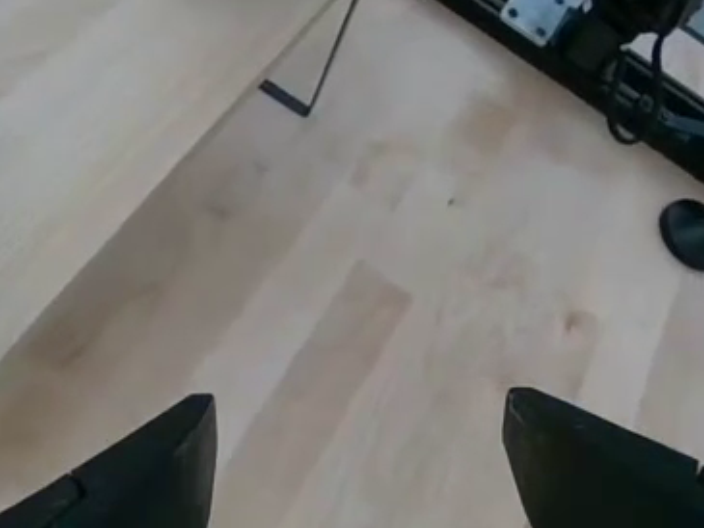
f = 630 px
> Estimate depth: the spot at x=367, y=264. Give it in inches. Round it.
It's about 18 inches away.
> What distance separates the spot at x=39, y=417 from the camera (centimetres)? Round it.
The depth is 34 centimetres.
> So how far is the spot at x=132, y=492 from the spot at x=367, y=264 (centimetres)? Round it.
39 centimetres
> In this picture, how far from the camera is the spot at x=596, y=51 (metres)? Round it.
I'd say 0.59 metres.
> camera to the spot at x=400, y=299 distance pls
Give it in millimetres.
I'd say 455 millimetres.
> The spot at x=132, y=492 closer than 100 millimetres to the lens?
Yes
